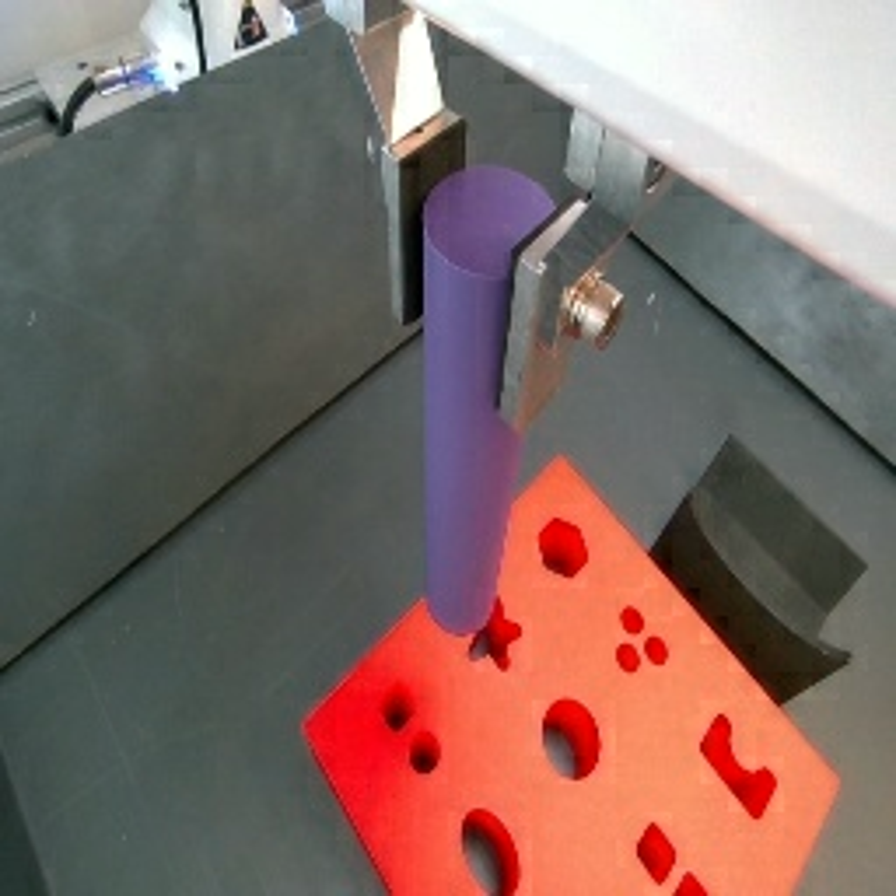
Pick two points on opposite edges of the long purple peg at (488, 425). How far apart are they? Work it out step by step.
Physical size ≈ 15.3 cm
Edge pixels: (488, 166), (488, 617)
Size in pixels = 617 - 166 = 451 px
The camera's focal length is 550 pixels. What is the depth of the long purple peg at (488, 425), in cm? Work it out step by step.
Depth = focal length * physical size / size in pixels = 550 * 15.3 / 451 = 18.7 cm
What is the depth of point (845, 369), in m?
0.49
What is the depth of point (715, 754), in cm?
34.2
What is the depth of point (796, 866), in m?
0.30
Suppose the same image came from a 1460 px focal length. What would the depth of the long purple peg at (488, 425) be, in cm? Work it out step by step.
Depth = focal length * physical size / size in pixels = 1460 * 15.3 / 451 = 49.5 cm
